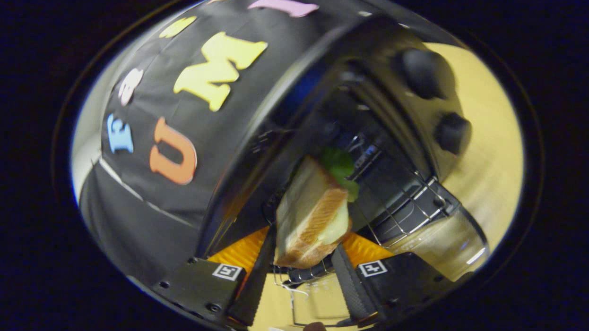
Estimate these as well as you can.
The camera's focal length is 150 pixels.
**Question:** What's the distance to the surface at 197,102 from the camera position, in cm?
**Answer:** 47.6 cm or so.

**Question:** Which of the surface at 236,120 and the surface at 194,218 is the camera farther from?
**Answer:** The surface at 194,218 is the more distant one.

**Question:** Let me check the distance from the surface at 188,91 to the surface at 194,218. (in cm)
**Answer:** About 72.1 cm apart.

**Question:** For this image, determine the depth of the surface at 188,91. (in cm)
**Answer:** Maybe 44.9 cm.

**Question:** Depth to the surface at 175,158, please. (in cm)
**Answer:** Depth: 54.0 cm.

